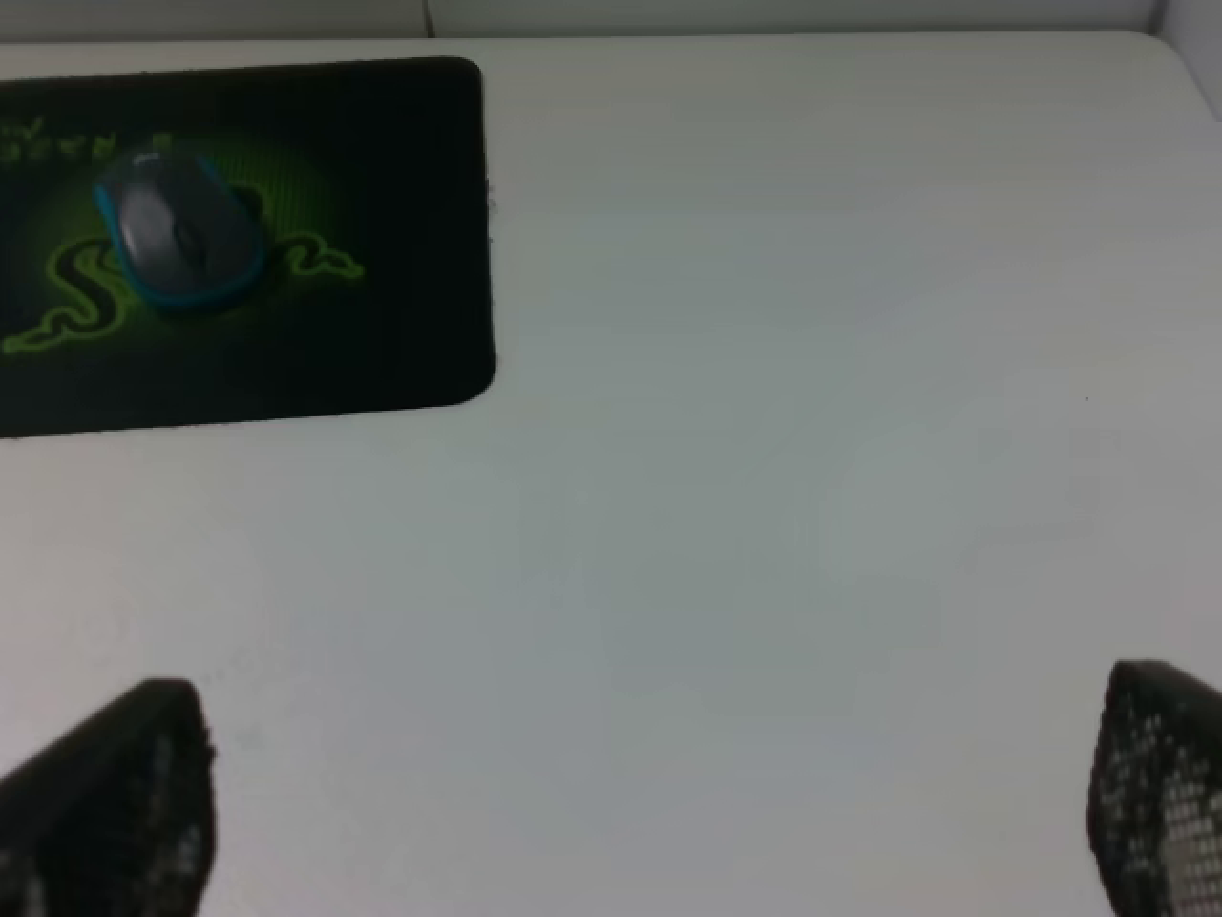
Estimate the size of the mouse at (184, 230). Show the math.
Real span ≈ 7.6 cm
Edges: (151, 149), (214, 303)
Span in pixels = √((214 − 151)² + (303 − 149)²) = 166 px
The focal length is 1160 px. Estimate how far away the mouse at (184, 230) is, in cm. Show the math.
Depth = focal length × real span ÷ span in pixels = 1160 × 7.6 ÷ 166 = 53.1 cm
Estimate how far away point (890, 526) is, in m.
0.447
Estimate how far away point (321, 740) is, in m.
0.393
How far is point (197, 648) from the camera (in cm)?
41.4
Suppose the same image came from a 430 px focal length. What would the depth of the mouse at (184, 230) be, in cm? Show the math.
Depth = focal length × real span ÷ span in pixels = 430 × 7.6 ÷ 166 = 19.7 cm
